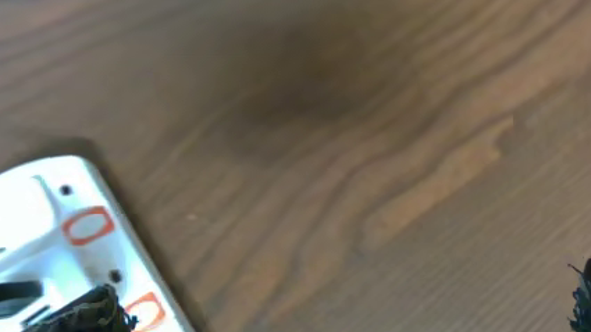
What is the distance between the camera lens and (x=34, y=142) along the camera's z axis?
0.287m

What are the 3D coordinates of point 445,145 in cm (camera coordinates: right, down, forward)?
(9.3, -1.3, 27.2)

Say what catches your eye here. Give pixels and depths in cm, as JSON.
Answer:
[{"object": "strip", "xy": [27, 266], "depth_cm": 23.3}]

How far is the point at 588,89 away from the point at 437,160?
11.5 cm

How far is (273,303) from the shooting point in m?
0.255

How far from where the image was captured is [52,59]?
30.1cm

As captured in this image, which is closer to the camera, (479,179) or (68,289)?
(68,289)

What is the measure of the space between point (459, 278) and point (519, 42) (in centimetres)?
16.1

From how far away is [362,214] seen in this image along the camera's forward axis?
26.5 cm

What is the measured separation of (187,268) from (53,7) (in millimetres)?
198

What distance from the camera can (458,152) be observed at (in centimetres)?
27.1

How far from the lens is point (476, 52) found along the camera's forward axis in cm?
28.7

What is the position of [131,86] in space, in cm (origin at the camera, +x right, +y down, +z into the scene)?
(-10.3, -5.0, 29.4)

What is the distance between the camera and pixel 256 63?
0.294m

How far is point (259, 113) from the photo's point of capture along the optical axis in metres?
0.285

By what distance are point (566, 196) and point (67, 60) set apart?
1.066 ft

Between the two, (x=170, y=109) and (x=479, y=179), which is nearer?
(x=479, y=179)

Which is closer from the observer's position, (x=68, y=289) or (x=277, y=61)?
(x=68, y=289)
